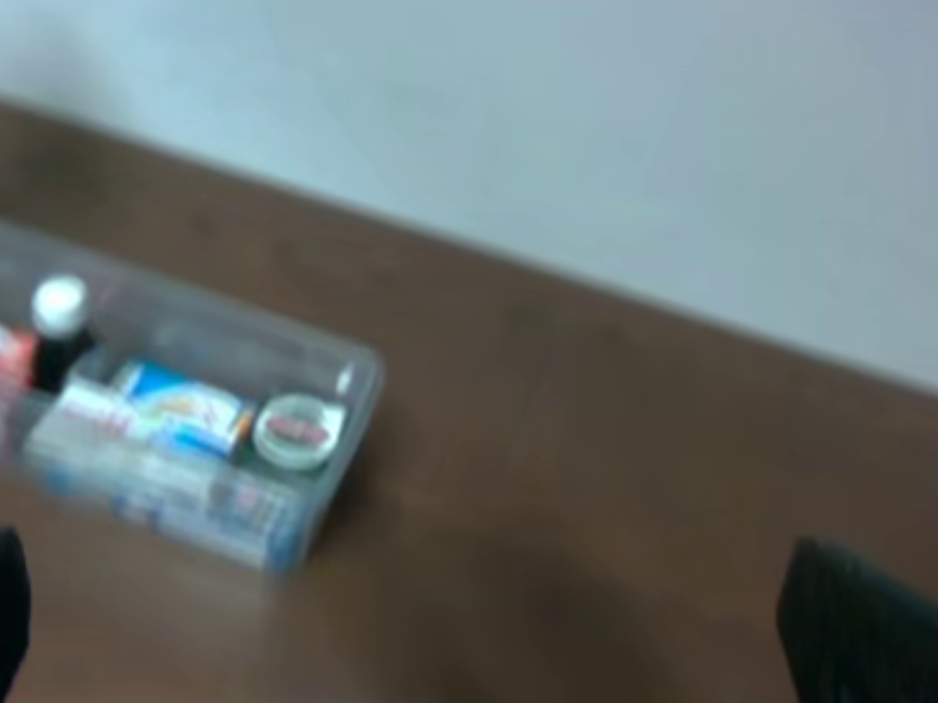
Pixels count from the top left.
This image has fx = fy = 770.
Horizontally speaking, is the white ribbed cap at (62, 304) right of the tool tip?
no
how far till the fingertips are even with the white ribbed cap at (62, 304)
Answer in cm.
37.1
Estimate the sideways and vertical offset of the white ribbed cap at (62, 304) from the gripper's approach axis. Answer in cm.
21.9 left; 12.4 down
